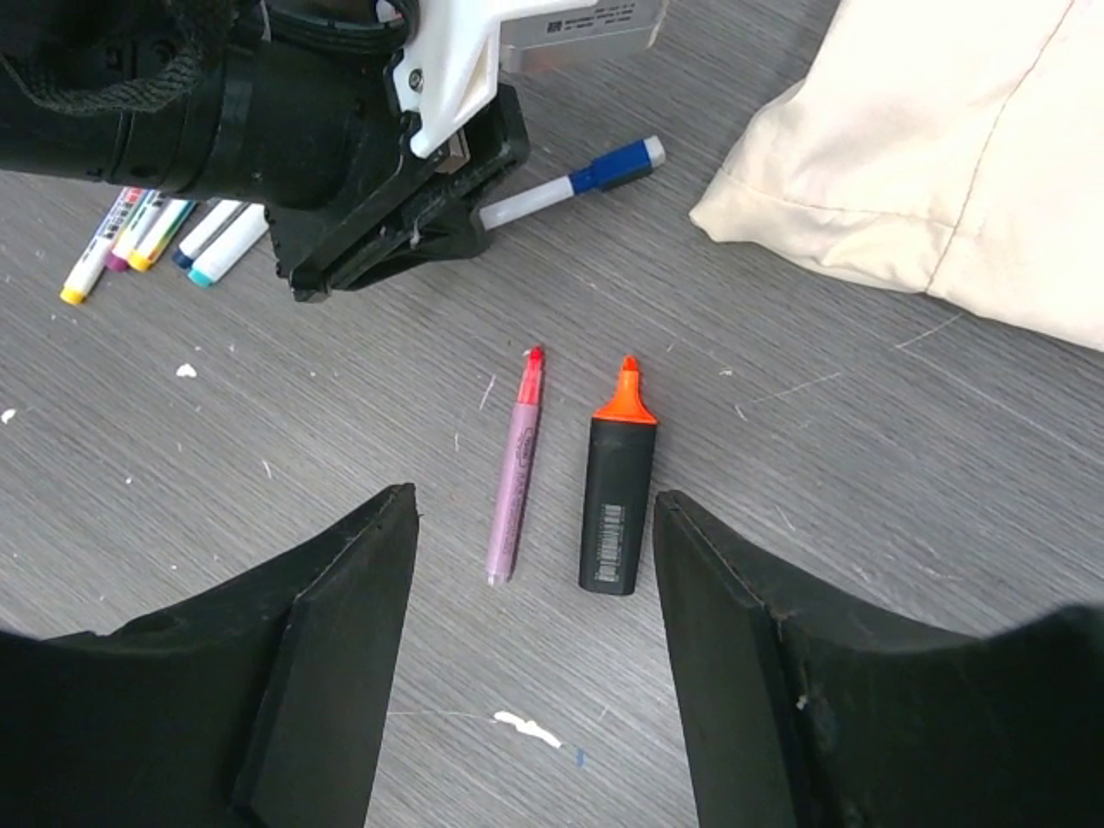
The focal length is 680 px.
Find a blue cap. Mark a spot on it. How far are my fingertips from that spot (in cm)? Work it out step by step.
Where the fingertips would meet: at (532, 503), depth ~ 14.9 cm
Blue cap: at (630, 163), depth ~ 28.2 cm
Forward = object depth - fingertip depth = 28.2 - 14.9 = 13.3 cm
Right of the fingertips ~ 3.9 cm
Down from the fingertips ~ -12.6 cm
Total distance = sqrt(forward**2 + right**2 + down**2) = sqrt(13.3**2 + 3.9**2 + (-12.6)**2) = 18.7 cm
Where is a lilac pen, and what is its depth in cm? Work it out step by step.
Position in the image: (526, 409)
Edge pixels: (496, 586), (537, 348)
Size in pixels = sqrt((537 - 496)**2 + (586 - 348)**2) = 242 px
Physical size ~ 10.6 cm
Depth = focal length * physical size / size in pixels = 680 * 10.6 / 242 = 29.8 cm
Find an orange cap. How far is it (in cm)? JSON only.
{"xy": [627, 406], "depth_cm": 27.9}
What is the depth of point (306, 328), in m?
0.321
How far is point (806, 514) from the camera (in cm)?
28.1
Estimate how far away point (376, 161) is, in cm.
18.4
